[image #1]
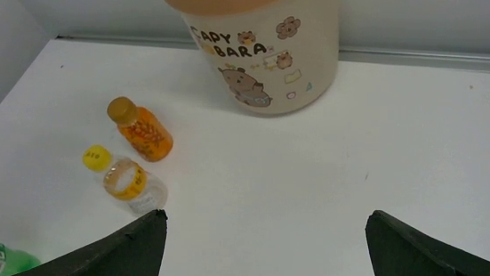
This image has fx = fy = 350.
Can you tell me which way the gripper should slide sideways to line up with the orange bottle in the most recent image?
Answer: Left.
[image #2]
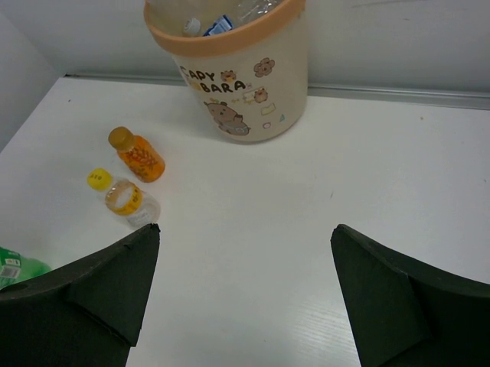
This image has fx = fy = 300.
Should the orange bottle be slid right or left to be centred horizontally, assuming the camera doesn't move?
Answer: Right.
